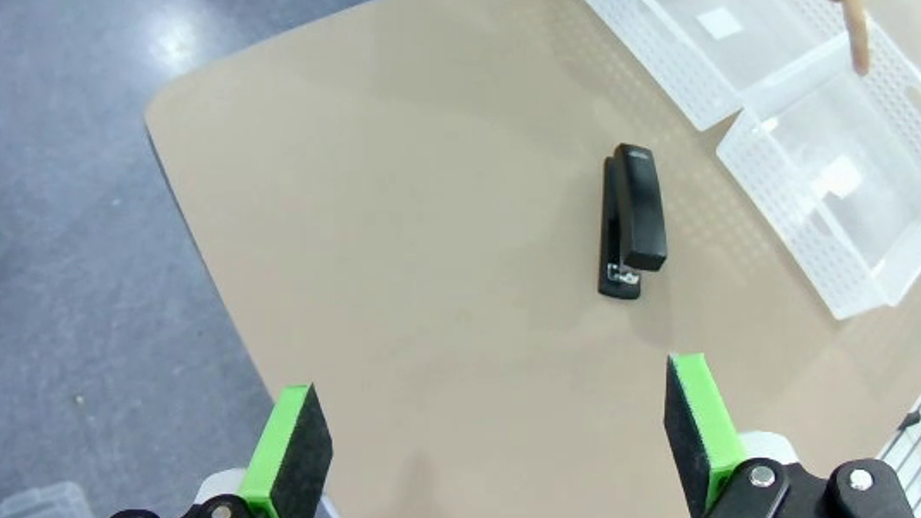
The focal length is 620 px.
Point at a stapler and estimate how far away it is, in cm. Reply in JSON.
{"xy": [634, 221], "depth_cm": 42.6}
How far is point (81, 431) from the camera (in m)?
1.122
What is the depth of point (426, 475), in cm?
38.4
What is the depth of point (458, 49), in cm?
54.2
